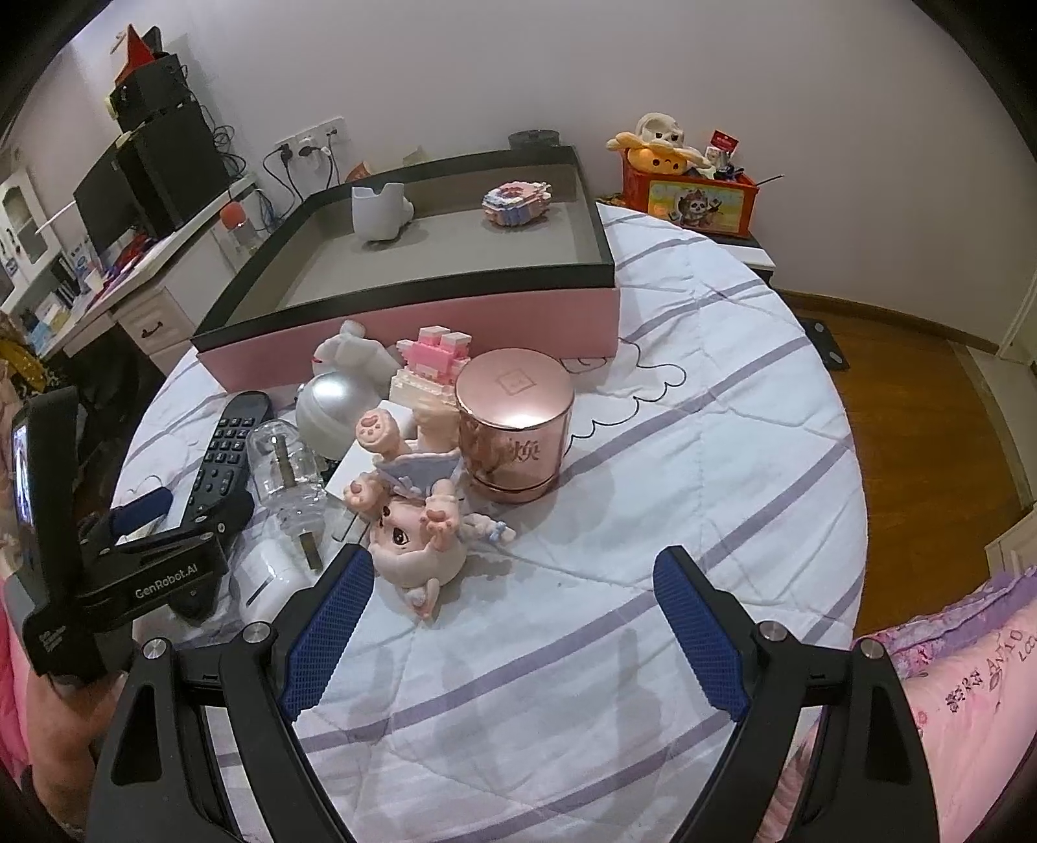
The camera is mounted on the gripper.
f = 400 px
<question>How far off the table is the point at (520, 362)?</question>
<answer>4.5 cm</answer>
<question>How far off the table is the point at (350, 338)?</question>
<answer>4.4 cm</answer>
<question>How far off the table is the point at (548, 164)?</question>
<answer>3.9 cm</answer>
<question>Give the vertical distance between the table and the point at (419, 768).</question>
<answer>0.0 cm</answer>
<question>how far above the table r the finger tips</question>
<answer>3.1 cm</answer>
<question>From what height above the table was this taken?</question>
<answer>15.9 cm</answer>
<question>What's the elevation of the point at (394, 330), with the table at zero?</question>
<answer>3.2 cm</answer>
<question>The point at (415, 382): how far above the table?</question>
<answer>2.9 cm</answer>
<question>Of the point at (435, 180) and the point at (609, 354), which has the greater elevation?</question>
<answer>The point at (435, 180)</answer>
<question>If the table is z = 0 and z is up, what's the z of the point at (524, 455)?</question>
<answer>3.2 cm</answer>
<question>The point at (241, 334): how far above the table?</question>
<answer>4.8 cm</answer>
